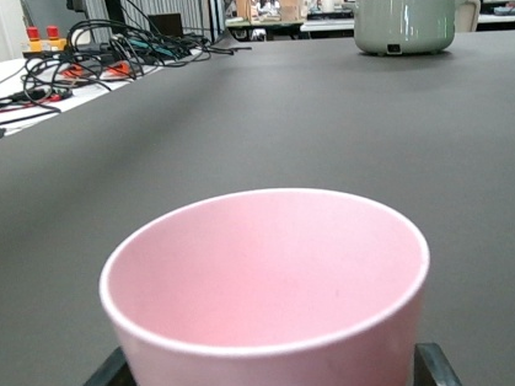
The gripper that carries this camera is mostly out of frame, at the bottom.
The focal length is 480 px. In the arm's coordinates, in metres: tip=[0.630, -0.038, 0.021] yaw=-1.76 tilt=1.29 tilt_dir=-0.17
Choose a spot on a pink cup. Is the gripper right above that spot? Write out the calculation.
Pink cup: at (268, 316)
Going straight down, the gripper lands at: (281, 378)
Offset right in the picture ≈ -0.002 m
Offset up in the picture ≈ 0.000 m
Picture right, in the arm's axes = (cos(yaw), sin(yaw)) = (cos(-1.76), sin(-1.76)) = (-0.188, -0.982)
Picture up, in the arm's axes = (-sin(yaw), cos(yaw)) = (0.982, -0.188)
Move = offset right × picture right + offset up × picture up = -0.002 × (-0.188, -0.982) + 0.000 × (0.982, -0.188) = (0.000, 0.002) m
New position = tip + move = (0.630, -0.038) + (0.000, 0.002) = (0.630, -0.036) m
Distance to move = √(0.000² + 0.002²) = 0.002 m
Lined up (within 0.02 m)? 0.002 < 0.02, so yes
